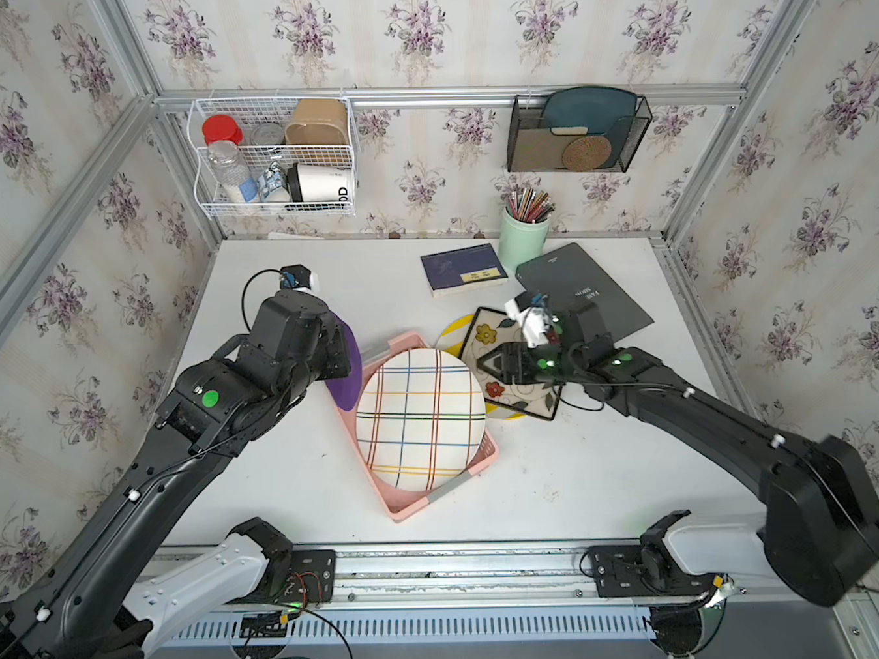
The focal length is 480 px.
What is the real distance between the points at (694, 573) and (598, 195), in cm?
83.1
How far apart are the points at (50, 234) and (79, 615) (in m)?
0.537
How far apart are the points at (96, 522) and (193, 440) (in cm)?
9.7
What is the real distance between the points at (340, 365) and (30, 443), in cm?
47.4
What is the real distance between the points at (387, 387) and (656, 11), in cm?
85.9
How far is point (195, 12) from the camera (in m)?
0.862
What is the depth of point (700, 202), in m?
1.160
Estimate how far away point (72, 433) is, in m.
0.770
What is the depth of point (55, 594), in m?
0.372
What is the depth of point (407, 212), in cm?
122.3
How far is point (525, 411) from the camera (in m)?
0.901
